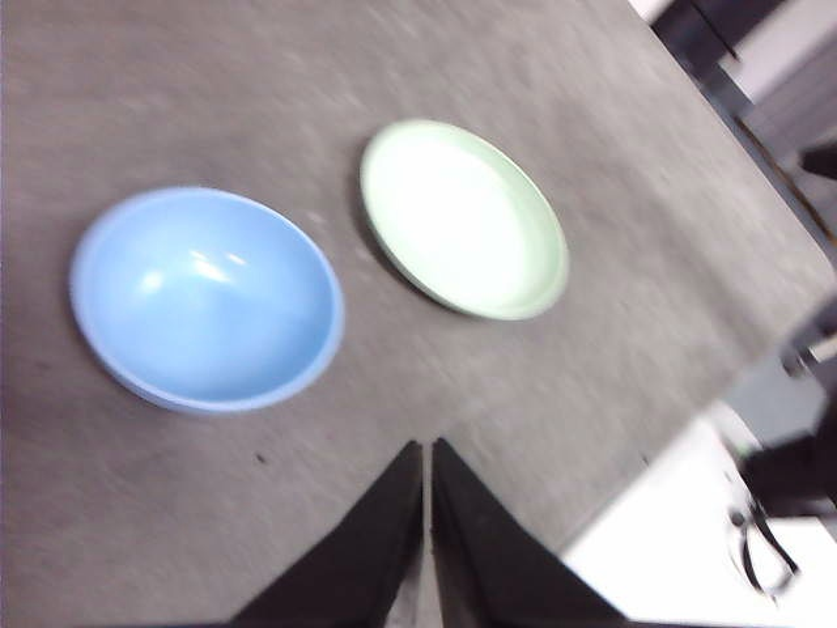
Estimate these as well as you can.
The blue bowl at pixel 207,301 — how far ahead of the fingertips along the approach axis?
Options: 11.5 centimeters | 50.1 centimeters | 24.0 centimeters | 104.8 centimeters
24.0 centimeters

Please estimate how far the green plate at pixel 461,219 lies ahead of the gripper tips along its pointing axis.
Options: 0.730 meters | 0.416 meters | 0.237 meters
0.416 meters

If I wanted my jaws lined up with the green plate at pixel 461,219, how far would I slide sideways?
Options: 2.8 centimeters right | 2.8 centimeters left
2.8 centimeters right

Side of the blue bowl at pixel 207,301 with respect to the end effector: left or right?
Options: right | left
left

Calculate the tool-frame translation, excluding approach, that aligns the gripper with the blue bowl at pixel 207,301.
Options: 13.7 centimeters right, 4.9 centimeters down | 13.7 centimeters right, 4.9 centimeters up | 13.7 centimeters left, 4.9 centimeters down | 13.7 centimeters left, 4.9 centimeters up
13.7 centimeters left, 4.9 centimeters down

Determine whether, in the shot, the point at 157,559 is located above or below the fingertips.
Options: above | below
below

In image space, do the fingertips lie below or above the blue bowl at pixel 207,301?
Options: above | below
below

